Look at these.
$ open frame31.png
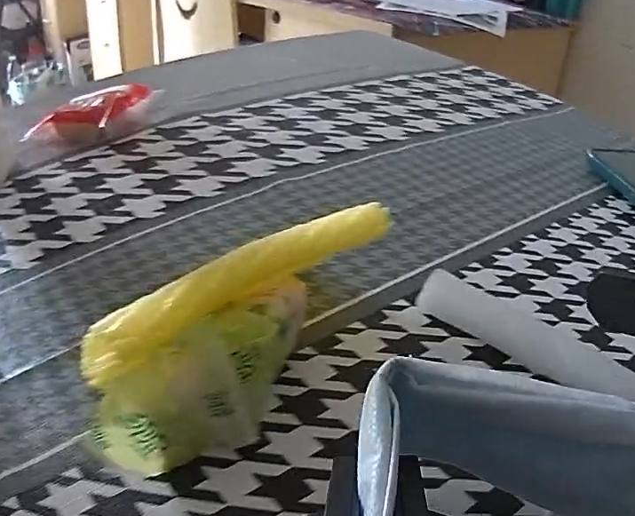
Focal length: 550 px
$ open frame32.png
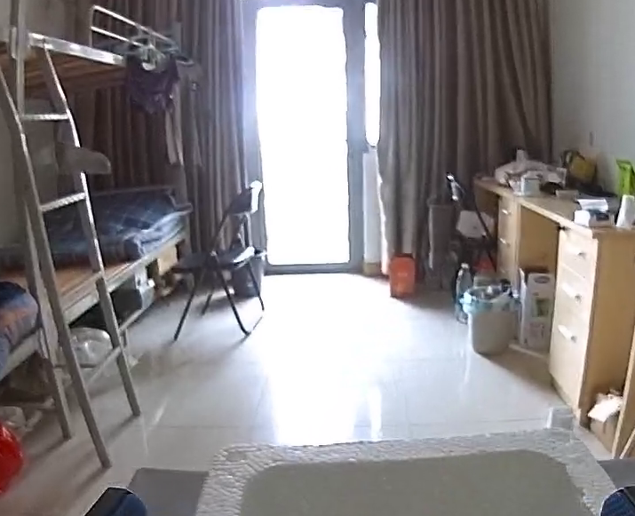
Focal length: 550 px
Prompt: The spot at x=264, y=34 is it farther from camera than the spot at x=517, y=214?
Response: yes

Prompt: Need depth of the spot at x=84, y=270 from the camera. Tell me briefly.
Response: The spot at x=84, y=270 sits 2.464 meters from the camera.

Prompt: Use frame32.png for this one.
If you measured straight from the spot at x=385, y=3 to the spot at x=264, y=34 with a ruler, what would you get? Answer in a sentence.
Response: The distance separating the spot at x=385, y=3 and the spot at x=264, y=34 is roughly 0.877 meters.

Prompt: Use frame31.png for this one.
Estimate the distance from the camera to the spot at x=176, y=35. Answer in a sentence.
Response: The camera is separated from the spot at x=176, y=35 by 1.234 meters.

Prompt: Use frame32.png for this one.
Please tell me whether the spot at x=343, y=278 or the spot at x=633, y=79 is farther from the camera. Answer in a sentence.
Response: As for the spot at x=343, y=278 and the spot at x=633, y=79, the farther away is the spot at x=343, y=278.

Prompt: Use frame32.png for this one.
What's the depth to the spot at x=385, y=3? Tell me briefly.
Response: The spot at x=385, y=3 sits 3.452 meters from the camera.

